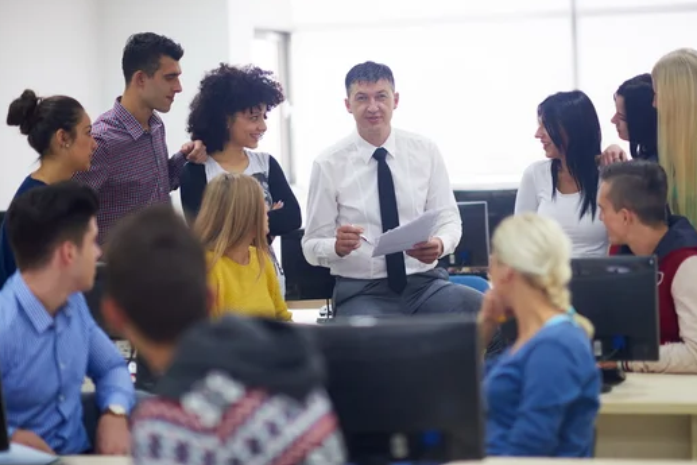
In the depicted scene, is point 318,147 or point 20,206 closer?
point 20,206

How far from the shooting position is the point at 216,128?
4923 millimetres

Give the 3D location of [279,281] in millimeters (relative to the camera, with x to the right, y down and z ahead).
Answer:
(-271, 192, 4689)

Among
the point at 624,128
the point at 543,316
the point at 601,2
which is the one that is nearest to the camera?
the point at 543,316

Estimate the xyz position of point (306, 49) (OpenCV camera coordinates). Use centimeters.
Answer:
(-33, -145, 940)

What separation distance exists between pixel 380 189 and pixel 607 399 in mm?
1592

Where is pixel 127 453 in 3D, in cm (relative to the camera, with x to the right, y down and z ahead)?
(-56, 56, 303)

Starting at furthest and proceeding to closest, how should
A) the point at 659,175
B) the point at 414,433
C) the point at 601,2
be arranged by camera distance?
the point at 601,2 → the point at 659,175 → the point at 414,433

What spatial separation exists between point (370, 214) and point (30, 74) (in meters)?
3.70

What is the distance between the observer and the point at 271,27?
901cm

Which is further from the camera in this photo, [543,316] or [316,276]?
[316,276]

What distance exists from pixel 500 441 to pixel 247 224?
1610mm

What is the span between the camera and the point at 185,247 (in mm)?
1757

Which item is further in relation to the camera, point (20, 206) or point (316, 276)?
point (316, 276)

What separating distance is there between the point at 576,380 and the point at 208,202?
1.82m

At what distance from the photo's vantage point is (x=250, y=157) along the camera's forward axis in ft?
16.3

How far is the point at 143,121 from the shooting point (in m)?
4.95

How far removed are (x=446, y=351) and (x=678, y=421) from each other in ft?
4.87

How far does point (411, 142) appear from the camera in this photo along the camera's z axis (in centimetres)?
485

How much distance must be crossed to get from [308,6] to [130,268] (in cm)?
779

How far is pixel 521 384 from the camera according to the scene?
9.08ft

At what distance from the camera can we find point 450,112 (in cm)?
900

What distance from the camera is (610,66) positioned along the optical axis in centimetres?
861
